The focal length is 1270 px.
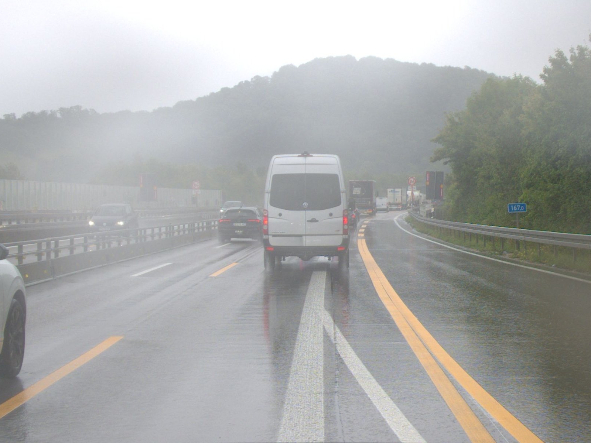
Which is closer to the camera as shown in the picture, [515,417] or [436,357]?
[515,417]

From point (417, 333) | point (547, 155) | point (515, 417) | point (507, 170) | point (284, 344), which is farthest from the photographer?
point (507, 170)

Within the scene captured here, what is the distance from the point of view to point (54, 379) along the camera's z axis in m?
10.9

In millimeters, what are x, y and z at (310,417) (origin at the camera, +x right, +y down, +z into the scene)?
(107, 1375, 8940)

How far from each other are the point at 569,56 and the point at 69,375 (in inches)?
1408

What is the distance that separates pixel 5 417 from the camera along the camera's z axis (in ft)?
29.1

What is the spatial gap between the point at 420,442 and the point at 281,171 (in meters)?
20.2

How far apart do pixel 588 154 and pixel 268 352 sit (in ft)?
67.2

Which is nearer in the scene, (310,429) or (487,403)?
(310,429)

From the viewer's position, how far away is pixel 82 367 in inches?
454

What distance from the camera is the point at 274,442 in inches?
315

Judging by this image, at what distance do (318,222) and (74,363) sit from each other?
16.2 m

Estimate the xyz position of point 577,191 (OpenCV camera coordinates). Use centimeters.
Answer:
(1019, -107, 4559)

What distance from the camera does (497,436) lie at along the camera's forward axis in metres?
8.16

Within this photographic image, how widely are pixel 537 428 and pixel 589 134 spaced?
36744mm

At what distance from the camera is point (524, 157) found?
62285mm

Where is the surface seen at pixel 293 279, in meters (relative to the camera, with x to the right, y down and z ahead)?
(-0.05, 1.26, 27.85)

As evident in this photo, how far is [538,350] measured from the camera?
1441 inches

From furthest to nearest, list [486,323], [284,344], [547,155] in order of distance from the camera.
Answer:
[547,155]
[486,323]
[284,344]

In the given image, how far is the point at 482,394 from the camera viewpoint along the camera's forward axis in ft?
32.9

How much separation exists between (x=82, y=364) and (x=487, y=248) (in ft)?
103

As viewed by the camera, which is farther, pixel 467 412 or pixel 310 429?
pixel 467 412

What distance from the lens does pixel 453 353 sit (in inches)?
493
